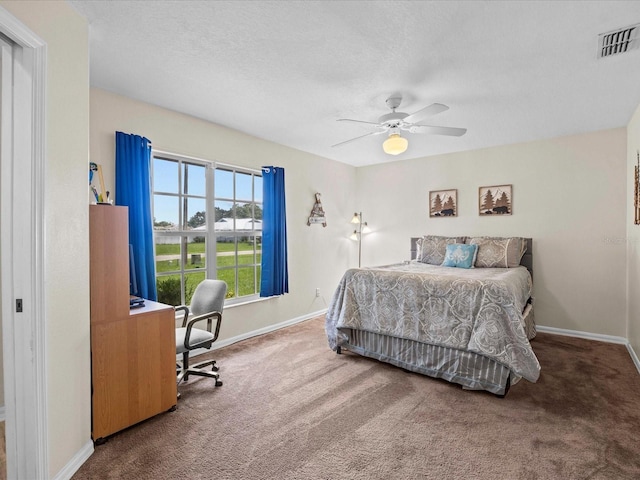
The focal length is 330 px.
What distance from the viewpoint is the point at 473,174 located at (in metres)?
4.86

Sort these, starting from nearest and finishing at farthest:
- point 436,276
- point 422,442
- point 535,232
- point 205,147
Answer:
point 422,442 < point 436,276 < point 205,147 < point 535,232

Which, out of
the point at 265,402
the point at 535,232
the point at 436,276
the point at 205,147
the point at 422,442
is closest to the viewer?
the point at 422,442

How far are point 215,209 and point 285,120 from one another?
4.22 ft

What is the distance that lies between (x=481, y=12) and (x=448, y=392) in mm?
2649

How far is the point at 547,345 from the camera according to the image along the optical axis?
3.81 metres

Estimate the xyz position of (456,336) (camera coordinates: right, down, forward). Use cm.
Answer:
(114, 80, 276)

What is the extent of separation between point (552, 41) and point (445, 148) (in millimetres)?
2656

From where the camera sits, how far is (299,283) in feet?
16.0

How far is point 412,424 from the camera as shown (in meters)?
2.23

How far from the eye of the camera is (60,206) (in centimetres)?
175

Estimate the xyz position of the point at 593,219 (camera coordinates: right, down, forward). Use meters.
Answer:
(3.30, -0.25, 3.99)

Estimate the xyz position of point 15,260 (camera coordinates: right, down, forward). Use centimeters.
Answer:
(-146, 10, 159)

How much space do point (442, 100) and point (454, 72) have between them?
0.54 metres

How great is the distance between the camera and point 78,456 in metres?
1.83

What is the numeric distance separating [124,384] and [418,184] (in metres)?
4.70

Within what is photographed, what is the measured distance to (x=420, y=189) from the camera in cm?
536

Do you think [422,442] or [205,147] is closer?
[422,442]

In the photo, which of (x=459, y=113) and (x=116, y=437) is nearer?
(x=116, y=437)

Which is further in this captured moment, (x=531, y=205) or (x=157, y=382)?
(x=531, y=205)

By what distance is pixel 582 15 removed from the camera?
6.17ft

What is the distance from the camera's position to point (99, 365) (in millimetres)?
2021

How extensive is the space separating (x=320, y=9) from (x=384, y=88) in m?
1.10
